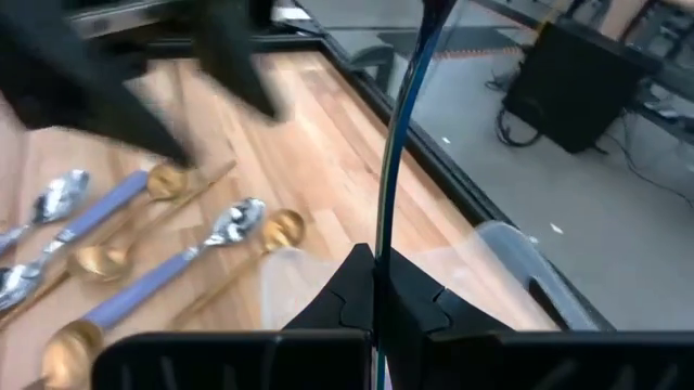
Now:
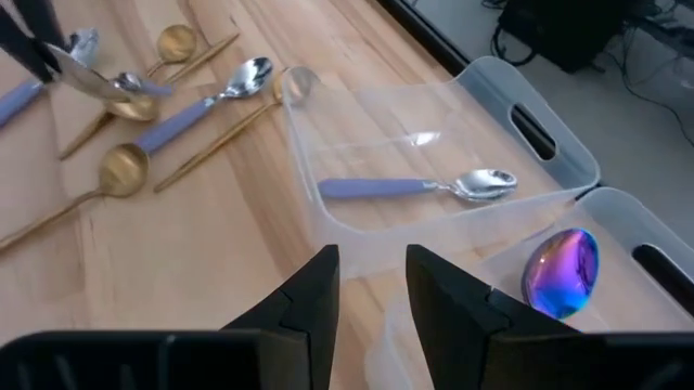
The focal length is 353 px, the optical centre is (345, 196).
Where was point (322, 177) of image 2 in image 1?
hidden
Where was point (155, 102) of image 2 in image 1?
[129, 251]
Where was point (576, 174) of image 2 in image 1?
hidden
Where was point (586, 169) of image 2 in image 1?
hidden
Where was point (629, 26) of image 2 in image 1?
[629, 112]
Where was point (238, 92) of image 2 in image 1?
[223, 239]
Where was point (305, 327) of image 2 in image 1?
on the gripper
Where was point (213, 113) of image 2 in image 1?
[192, 266]
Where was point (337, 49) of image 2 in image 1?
[337, 179]
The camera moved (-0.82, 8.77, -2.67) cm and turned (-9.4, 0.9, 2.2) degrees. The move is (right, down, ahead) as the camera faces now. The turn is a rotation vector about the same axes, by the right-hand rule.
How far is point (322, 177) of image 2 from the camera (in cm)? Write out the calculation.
Match in image 1: hidden, so can't triangulate
Depth by eye ≈ 28.9 cm
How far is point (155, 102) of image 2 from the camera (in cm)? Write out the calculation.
Match in image 1: (129, 251)
Lens distortion: small
With the camera's turn undone = (129, 251) rotated by (9.4, -0.9, -2.2) degrees = (126, 201)
Parallax in y = 201 − 102 = 99 px
Pixels from centre = 201 − 196 = 5 px
Depth = (focal length × move down − pixels from centre × move ahead) ÷ parallax = (353 × 8.77 − 5 × (-2.67)) ÷ 99 = (3095.81 − (-13.35)) ÷ 99 = 3109.16 ÷ 99 = 31.4 cm
